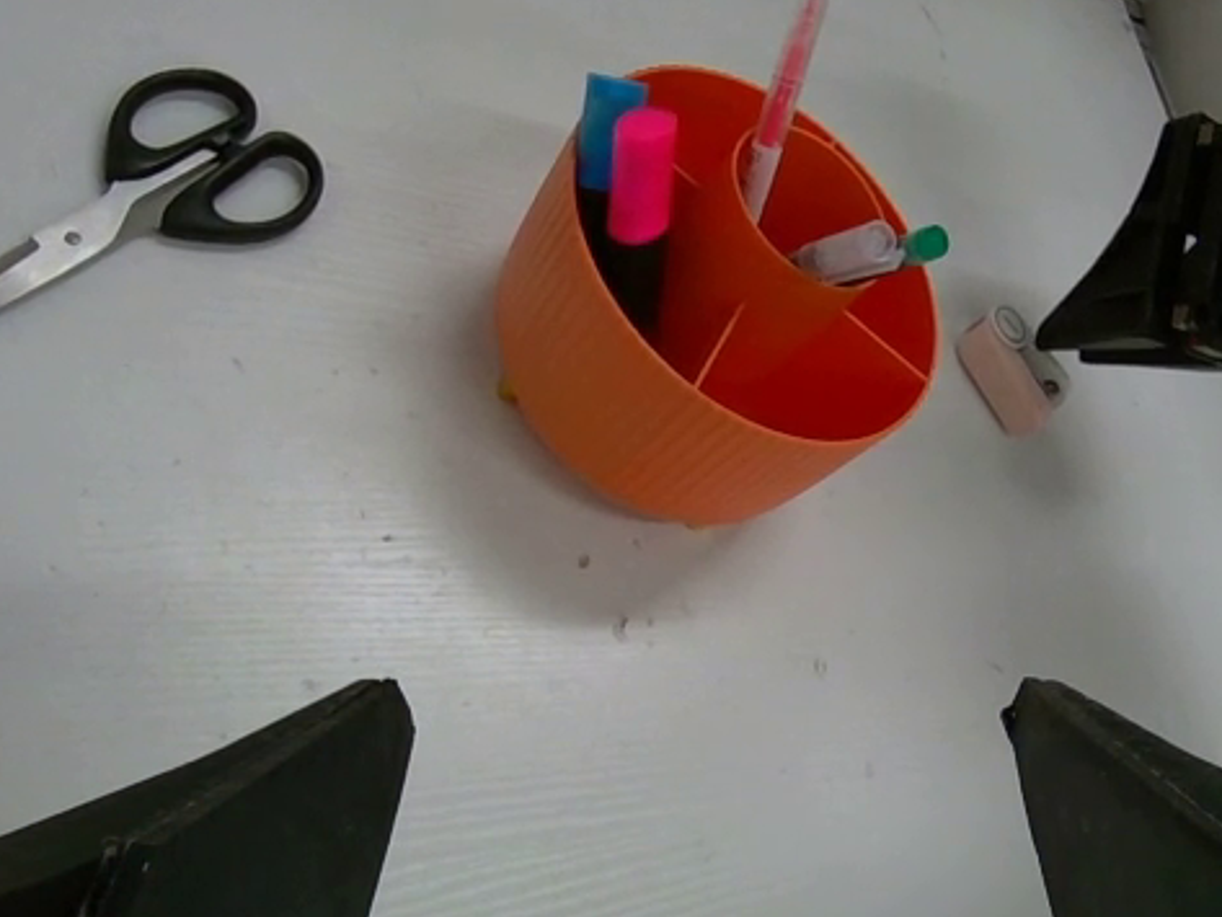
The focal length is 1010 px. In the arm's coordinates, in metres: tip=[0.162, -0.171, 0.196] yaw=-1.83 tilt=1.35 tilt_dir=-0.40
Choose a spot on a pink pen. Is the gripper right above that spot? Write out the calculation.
Pink pen: pixel (812, 1)
Spot straight below the gripper: (392, 877)
Offset right in the picture ≈ 0.049 m
Offset up in the picture ≈ 0.231 m
Picture right, in the arm's axes = (cos(yaw), sin(yaw)) = (cos(-1.83), sin(-1.83)) = (-0.256, -0.967)
Picture up, in the arm's axes = (-sin(yaw), cos(yaw)) = (0.967, -0.256)
Move = offset right * picture right + offset up * picture up = 0.049 * (-0.256, -0.967) + 0.231 * (0.967, -0.256) = (0.211, -0.107) m
New position = tip + move = (0.162, -0.171) + (0.211, -0.107) = (0.373, -0.278) m
Length of the move = sqrt(0.211^2 + (-0.107)^2) = 0.237 m
Lined up (within 0.02 m)? 0.237 >= 0.02, so no
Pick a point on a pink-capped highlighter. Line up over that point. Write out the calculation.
Pink-capped highlighter: pixel (647, 135)
Spot straight below the gripper: (392, 877)
Offset right in the picture ≈ 0.016 m
Offset up in the picture ≈ 0.194 m
Picture right, in the arm's axes = (cos(yaw), sin(yaw)) = (cos(-1.83), sin(-1.83)) = (-0.256, -0.967)
Picture up, in the arm's axes = (-sin(yaw), cos(yaw)) = (0.967, -0.256)
Move = offset right * picture right + offset up * picture up = 0.016 * (-0.256, -0.967) + 0.194 * (0.967, -0.256) = (0.184, -0.065) m
New position = tip + move = (0.162, -0.171) + (0.184, -0.065) = (0.346, -0.236) m
Length of the move = sqrt(0.184^2 + (-0.065)^2) = 0.195 m
Lined up already (within 0.02 m)? 0.195 >= 0.02, so no
